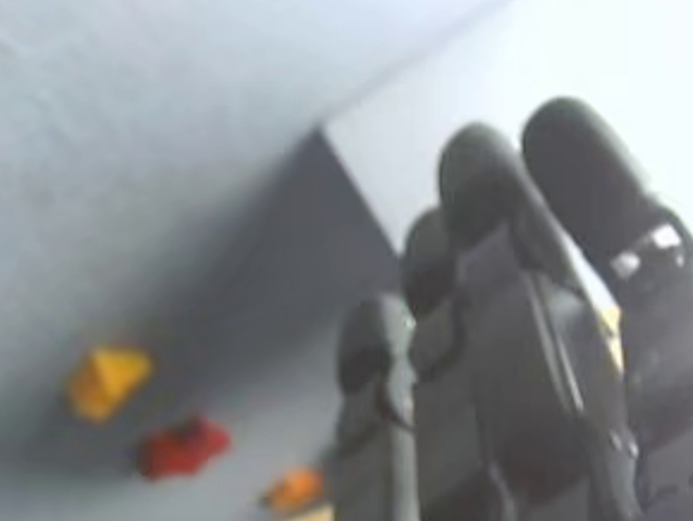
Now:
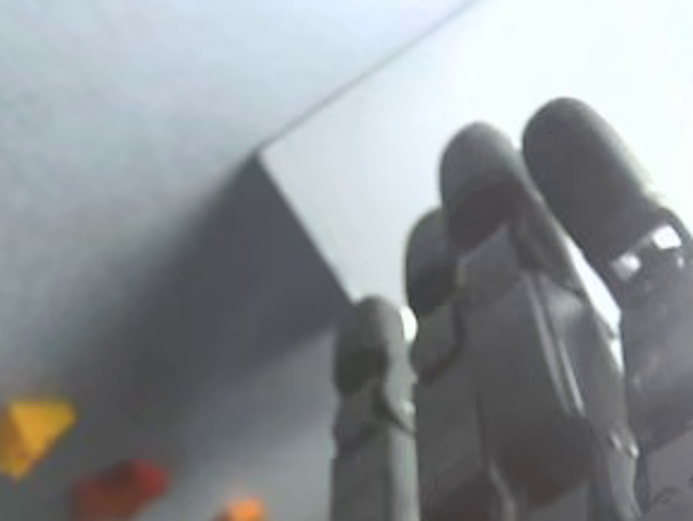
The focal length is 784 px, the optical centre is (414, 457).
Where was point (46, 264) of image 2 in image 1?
[132, 220]
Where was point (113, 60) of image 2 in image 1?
[197, 37]
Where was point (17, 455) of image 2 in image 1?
[99, 398]
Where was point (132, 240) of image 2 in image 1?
[207, 202]
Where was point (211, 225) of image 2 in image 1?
[277, 192]
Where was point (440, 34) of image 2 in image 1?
[490, 17]
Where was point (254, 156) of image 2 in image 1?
[318, 129]
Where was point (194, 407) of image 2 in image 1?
[257, 368]
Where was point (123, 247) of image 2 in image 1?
[199, 208]
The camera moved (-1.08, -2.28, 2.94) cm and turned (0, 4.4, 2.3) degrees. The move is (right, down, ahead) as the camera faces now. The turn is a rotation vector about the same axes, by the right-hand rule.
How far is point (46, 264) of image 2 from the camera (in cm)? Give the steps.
Same point in image 1: (132, 220)
Lens distortion: small
Corrected for the turn = (132, 220) rotated by (0, -4.4, -2.3) degrees = (52, 226)
Parallax in y = 226 − 264 = -38 px
Pixels from centre = 226 − 457 = -231 px
Depth = (focal length × move down − pixels from centre × move ahead) ÷ parallax = (784 × (-2.28) − (-231) × 2.94) ÷ (-38) = (-1787.52 − (-679.14)) ÷ (-38) = -1108.38 ÷ (-38) = 29.2 cm
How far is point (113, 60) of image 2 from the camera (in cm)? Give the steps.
Same point in image 1: (197, 37)
Lens distortion: small
Corrected for the turn = (197, 37) rotated by (0, -4.4, -2.3) degrees = (113, 37)
Parallax in y = 37 − 60 = -23 px
Pixels from centre = 37 − 457 = -420 px
Depth = (focal length × move down − pixels from centre × move ahead) ÷ parallax = (784 × (-2.28) − (-420) × 2.94) ÷ (-23) = (-1787.52 − (-1234.8)) ÷ (-23) = -552.72 ÷ (-23) = 24.0 cm
